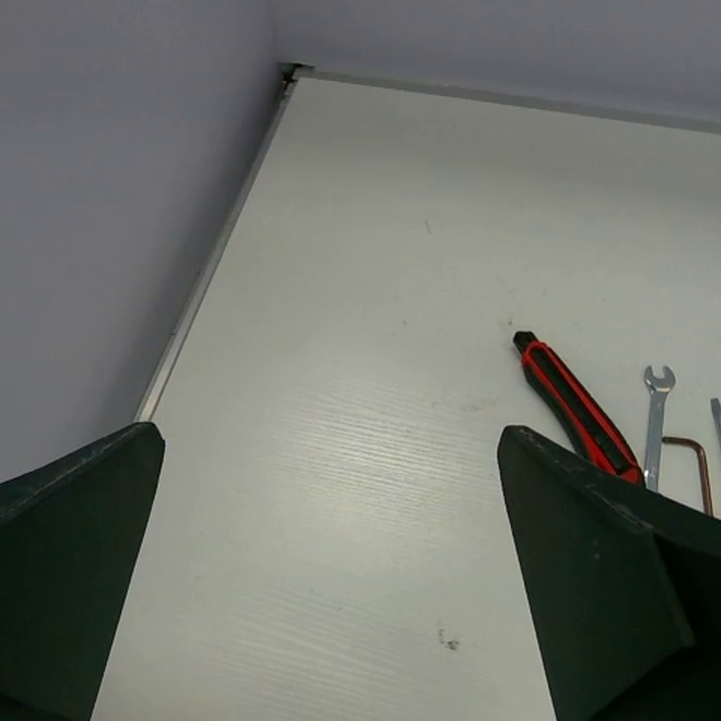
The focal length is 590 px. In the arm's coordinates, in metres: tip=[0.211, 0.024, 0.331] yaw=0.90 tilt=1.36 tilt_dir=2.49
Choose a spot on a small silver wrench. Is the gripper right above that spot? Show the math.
Small silver wrench: pixel (661, 386)
Going straight down, the gripper lands at: (369, 593)
Offset right in the picture ~ 0.249 m
Offset up in the picture ~ 0.163 m
Picture right, in the arm's axes = (cos(yaw), sin(yaw)) = (cos(0.90), sin(0.90)) = (0.622, 0.783)
Picture up, in the arm's axes = (-sin(yaw), cos(yaw)) = (-0.783, 0.622)
Move = offset right * picture right + offset up * picture up = 0.249 * (0.622, 0.783) + 0.163 * (-0.783, 0.622) = (0.027, 0.296) m
Goal = tip + move = (0.211, 0.024) + (0.027, 0.296) = (0.238, 0.320) m
Distance to move = sqrt(0.027**2 + 0.296**2) = 0.297 m
Lined up (within 0.02 m)? 0.297 >= 0.02, so no
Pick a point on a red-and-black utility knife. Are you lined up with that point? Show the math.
Red-and-black utility knife: pixel (598, 442)
Going straight down, the gripper lands at: (369, 593)
Offset right in the picture ~ 0.182 m
Offset up in the picture ~ 0.109 m
Picture right, in the arm's axes = (cos(yaw), sin(yaw)) = (cos(0.90), sin(0.90)) = (0.622, 0.783)
Picture up, in the arm's axes = (-sin(yaw), cos(yaw)) = (-0.783, 0.622)
Move = offset right * picture right + offset up * picture up = 0.182 * (0.622, 0.783) + 0.109 * (-0.783, 0.622) = (0.028, 0.210) m
Goal = tip + move = (0.211, 0.024) + (0.028, 0.210) = (0.239, 0.234) m
Distance to move = sqrt(0.028**2 + 0.210**2) = 0.212 m
Lined up (within 0.02 m)? 0.212 >= 0.02, so no
